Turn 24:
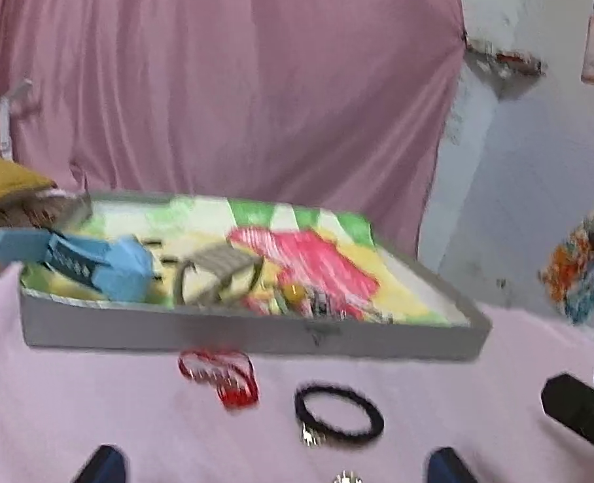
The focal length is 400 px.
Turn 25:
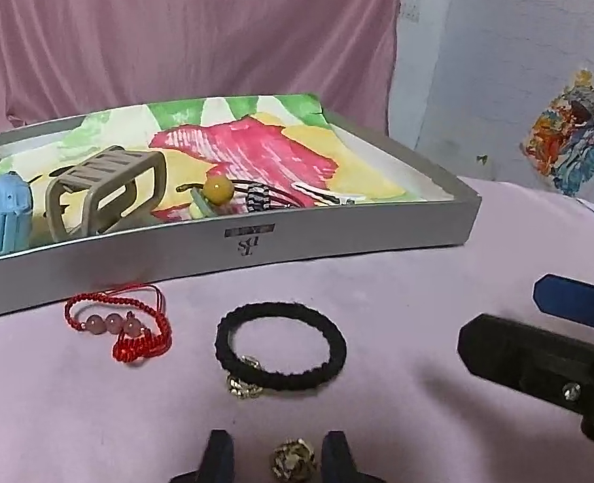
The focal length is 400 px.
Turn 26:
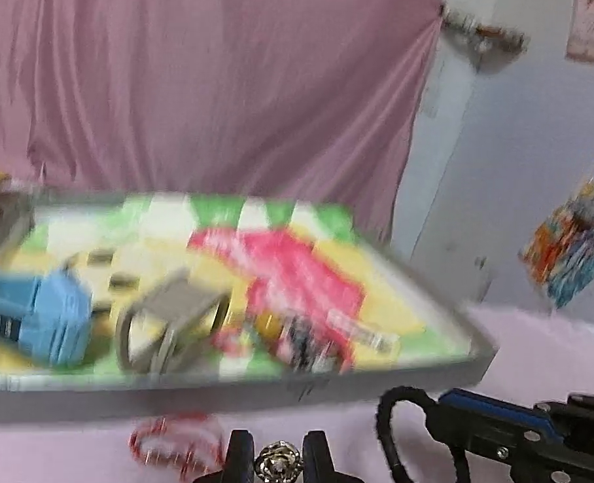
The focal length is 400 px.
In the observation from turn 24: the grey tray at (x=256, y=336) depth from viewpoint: 230 millimetres.
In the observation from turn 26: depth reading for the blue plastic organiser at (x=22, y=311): 151 millimetres.
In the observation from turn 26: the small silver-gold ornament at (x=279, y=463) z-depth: 107 millimetres.
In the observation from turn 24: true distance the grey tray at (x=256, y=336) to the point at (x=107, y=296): 95 millimetres.
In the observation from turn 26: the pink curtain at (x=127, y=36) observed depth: 1039 millimetres.
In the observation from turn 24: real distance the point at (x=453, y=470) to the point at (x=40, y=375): 196 millimetres.
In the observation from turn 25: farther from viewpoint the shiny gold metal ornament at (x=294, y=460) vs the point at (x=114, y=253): The point at (x=114, y=253).
